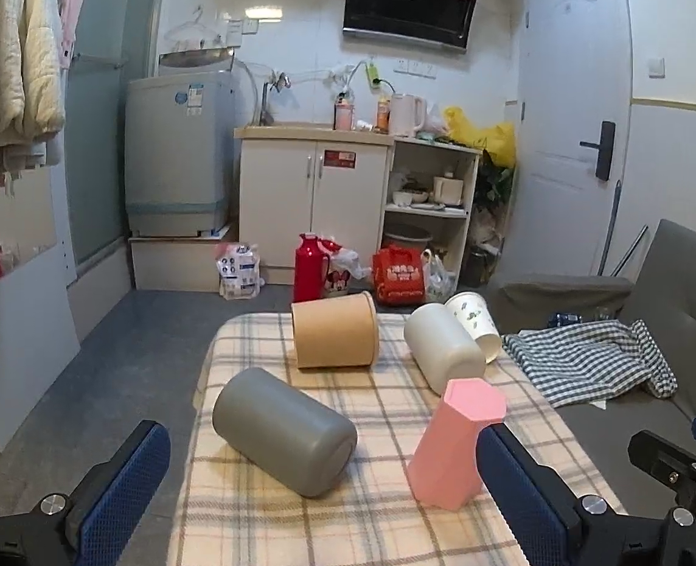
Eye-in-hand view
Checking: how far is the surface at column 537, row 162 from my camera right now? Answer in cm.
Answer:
178.9 cm, roughly.
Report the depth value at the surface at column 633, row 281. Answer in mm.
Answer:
The depth is 1071 mm.
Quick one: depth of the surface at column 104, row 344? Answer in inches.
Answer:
It's about 49.4 in away.
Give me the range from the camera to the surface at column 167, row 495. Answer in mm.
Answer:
About 711 mm.
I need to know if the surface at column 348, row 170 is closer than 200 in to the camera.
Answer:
yep
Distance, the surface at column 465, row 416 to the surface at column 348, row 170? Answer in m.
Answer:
Best guess: 1.651 m.
